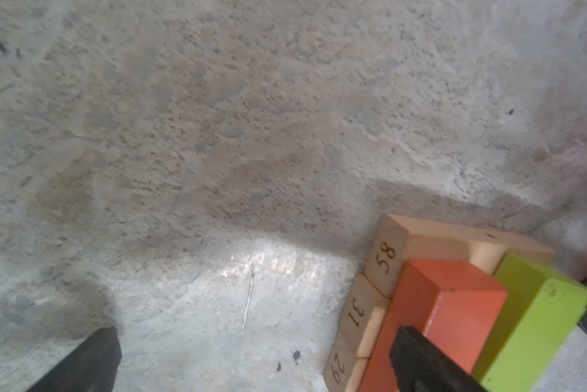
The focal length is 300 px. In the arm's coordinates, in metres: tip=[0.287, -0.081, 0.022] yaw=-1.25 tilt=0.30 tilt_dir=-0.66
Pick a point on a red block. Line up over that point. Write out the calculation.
Red block: at (450, 297)
Where the gripper would land: (245, 305)
Gap right in the image ≈ 0.057 m
Gap up in the image ≈ 0.014 m
Image right, in the arm's axes = (cos(yaw), sin(yaw)) = (cos(-1.25), sin(-1.25)) = (0.315, -0.949)
Image up, in the arm's axes = (-sin(yaw), cos(yaw)) = (0.949, 0.315)
Move = gap right * image right + gap up * image up = 0.057 * (0.315, -0.949) + 0.014 * (0.949, 0.315) = (0.031, -0.050) m
Target = tip + move = (0.287, -0.081) + (0.031, -0.050) = (0.318, -0.131) m
Distance to move = sqrt(0.031^2 + (-0.050)^2) = 0.059 m
Lined up already (within 0.02 m)? 0.059 >= 0.02, so no
